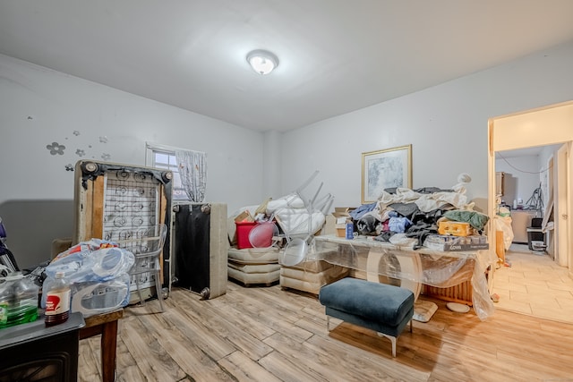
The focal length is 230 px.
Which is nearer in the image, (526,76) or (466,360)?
(466,360)

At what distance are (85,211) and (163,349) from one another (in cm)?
151

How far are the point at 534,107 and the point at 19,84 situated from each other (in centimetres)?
548

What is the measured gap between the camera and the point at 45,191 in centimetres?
262

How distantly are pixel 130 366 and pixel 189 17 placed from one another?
2.71 m

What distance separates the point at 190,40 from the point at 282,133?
2988 mm

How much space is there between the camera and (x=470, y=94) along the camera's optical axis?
9.03 ft

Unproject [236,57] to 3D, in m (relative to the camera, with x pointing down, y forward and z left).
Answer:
(-1.41, 2.43, 0.52)

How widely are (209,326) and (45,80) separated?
3.28 meters

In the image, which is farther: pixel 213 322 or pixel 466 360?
pixel 213 322

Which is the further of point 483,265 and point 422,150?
point 422,150

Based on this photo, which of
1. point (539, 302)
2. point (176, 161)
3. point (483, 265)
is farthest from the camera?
point (176, 161)

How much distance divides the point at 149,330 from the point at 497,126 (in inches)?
234

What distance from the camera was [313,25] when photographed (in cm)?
199

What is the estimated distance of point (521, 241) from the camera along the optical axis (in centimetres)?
616

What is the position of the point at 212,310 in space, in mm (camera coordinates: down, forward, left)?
(1299, 2492, 800)

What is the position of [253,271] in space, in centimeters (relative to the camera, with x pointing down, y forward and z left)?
(113, 322, 46)

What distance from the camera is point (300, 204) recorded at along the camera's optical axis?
4.00m

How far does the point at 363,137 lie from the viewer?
3.72 metres

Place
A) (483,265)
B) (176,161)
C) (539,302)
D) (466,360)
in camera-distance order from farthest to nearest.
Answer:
(176,161) > (539,302) > (483,265) > (466,360)

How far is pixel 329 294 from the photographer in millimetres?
2016

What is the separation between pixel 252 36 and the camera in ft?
6.93

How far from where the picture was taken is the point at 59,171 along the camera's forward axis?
2.71 m
